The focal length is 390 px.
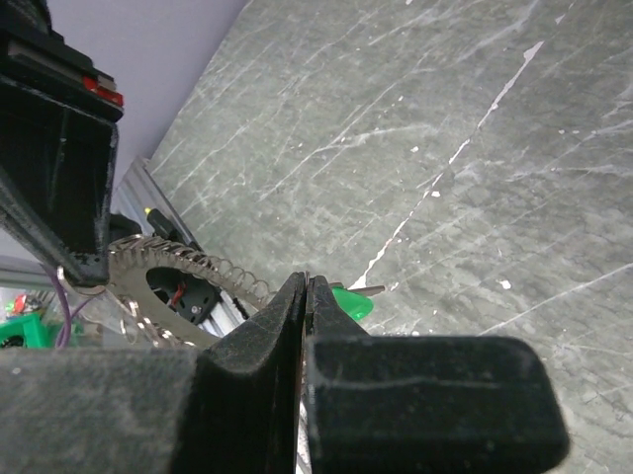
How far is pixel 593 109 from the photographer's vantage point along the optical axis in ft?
1.094

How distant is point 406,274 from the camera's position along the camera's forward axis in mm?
394

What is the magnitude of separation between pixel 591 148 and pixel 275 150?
0.369 metres

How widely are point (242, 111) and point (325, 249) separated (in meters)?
0.289

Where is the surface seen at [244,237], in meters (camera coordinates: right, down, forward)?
(-0.109, 0.004, 0.538)

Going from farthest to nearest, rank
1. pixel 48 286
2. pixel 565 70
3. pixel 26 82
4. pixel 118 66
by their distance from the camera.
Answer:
pixel 48 286
pixel 118 66
pixel 565 70
pixel 26 82

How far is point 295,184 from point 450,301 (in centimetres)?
24.8

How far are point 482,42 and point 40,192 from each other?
1.376ft

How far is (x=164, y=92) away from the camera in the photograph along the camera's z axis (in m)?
0.717

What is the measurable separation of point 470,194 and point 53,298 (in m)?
0.874

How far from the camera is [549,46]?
36.7 cm

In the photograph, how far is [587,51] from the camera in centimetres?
34.8

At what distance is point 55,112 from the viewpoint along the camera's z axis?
0.175m

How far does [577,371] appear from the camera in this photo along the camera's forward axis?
0.297m

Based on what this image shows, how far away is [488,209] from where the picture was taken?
36.4cm

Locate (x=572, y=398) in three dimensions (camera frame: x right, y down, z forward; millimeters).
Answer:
(191, 126, 295)

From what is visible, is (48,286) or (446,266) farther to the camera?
(48,286)

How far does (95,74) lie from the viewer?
0.184m

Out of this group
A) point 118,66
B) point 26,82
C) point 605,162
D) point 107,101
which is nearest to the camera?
point 26,82

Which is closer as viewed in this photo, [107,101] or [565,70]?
[107,101]

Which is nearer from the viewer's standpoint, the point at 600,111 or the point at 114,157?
the point at 114,157

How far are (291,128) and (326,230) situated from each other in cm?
16.6

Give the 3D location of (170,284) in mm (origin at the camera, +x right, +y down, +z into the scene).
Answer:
(-223, 74, 565)
